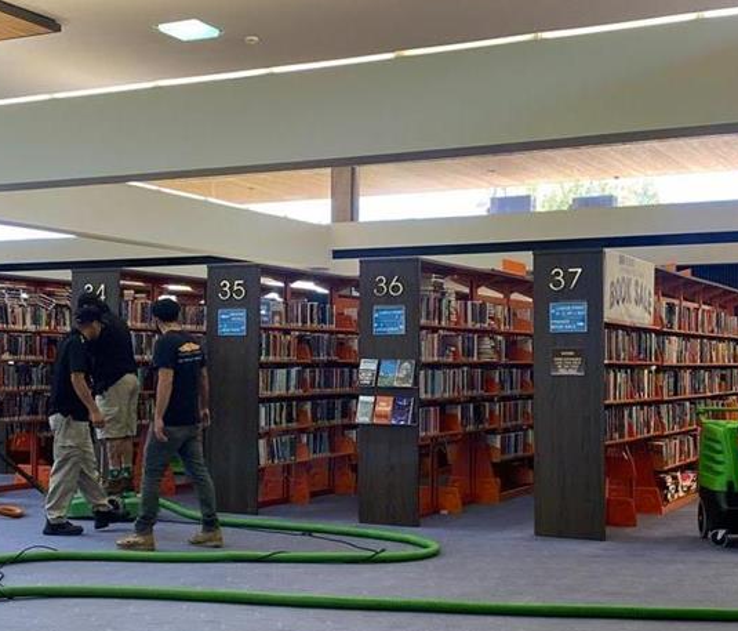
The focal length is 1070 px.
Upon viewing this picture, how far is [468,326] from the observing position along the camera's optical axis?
10.4 meters

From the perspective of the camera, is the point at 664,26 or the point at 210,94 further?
the point at 210,94

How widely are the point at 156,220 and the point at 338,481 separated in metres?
3.47

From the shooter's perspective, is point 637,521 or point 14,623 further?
point 637,521

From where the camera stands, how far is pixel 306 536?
8.23 meters

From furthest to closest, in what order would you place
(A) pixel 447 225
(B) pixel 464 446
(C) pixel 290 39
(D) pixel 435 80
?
(A) pixel 447 225
(B) pixel 464 446
(D) pixel 435 80
(C) pixel 290 39

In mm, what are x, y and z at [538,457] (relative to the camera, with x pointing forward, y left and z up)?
(8486, -1349, -1130)

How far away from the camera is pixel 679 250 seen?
14.8m

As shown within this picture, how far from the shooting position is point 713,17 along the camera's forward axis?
5.93 metres

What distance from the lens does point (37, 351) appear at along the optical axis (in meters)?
12.0

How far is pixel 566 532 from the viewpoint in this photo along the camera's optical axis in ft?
27.3

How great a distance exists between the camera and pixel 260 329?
31.5 feet

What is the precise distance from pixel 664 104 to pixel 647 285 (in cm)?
403

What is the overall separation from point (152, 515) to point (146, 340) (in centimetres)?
412

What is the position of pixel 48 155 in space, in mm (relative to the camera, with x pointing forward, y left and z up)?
(7669, 2279, 1139)

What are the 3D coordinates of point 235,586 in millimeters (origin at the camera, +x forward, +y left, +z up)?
(6440, 807, -1632)

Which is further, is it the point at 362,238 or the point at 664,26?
the point at 362,238

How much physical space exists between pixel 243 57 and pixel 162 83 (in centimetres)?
164

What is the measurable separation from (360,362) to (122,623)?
3.94 m

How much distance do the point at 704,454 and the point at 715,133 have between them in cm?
304

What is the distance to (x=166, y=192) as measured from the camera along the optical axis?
1202 centimetres

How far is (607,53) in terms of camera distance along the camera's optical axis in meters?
6.26

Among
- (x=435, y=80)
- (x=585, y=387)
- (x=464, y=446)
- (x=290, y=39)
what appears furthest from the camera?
(x=464, y=446)
